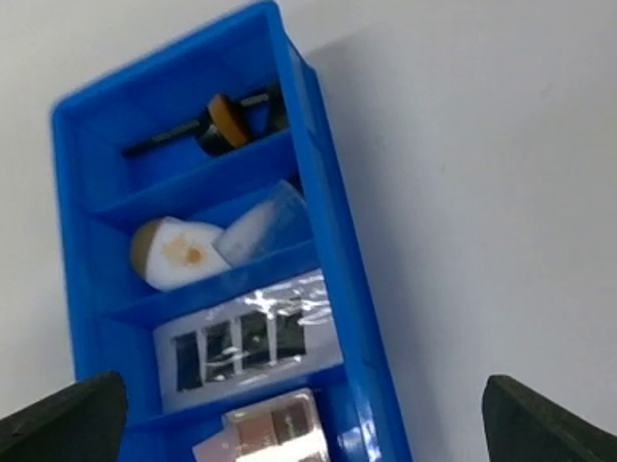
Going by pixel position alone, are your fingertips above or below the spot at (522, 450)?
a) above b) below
a
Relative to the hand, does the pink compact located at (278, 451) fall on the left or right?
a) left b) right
a
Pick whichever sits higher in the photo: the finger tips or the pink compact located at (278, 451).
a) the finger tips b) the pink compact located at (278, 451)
a
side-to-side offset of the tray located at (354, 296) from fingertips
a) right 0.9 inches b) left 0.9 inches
a
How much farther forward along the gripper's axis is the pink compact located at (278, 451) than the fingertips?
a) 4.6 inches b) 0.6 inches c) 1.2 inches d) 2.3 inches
a
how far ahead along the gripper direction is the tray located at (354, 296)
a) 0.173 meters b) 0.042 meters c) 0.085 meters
a
